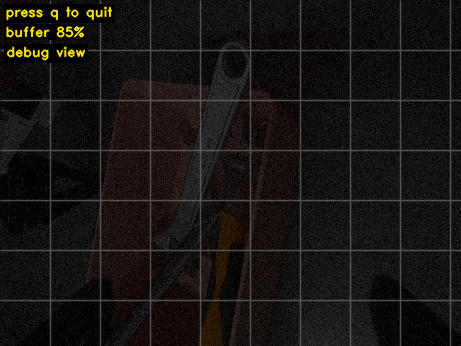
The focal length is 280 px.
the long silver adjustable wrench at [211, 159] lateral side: left
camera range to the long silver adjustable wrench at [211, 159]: 215 millimeters
